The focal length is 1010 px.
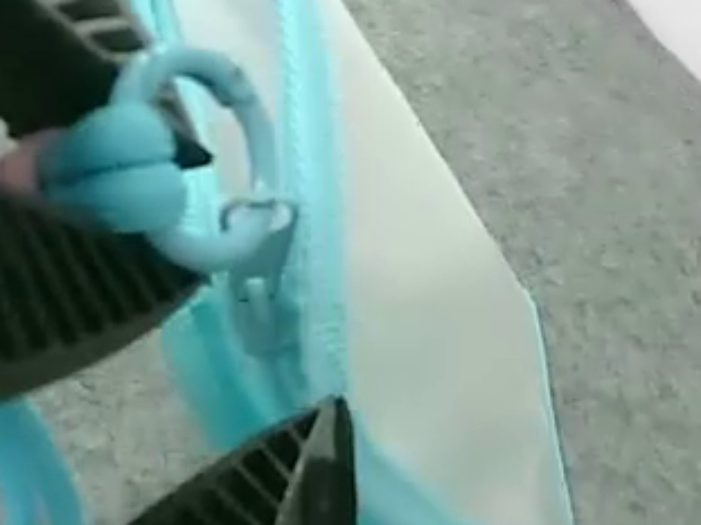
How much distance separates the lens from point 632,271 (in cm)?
35.9

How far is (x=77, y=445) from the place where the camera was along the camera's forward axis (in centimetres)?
28.3

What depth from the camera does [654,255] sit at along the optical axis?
1.201ft

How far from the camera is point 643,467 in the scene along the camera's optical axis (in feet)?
1.044

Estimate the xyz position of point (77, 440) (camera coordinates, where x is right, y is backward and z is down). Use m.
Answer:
(-0.073, -0.283, 0.048)

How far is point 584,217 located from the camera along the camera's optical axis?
36.8cm

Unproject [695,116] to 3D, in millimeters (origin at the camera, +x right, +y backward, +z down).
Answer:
(144, -412, -61)

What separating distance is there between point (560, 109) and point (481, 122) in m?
0.037

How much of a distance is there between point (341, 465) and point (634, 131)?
1.011 feet

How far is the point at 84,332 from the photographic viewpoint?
91mm

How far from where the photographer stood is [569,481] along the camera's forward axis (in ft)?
1.016

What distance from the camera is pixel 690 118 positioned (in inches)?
16.17

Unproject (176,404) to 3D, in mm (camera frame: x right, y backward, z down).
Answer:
(-49, -295, 40)

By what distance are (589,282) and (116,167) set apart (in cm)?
27.1

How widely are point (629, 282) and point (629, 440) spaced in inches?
2.42

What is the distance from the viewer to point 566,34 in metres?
0.420
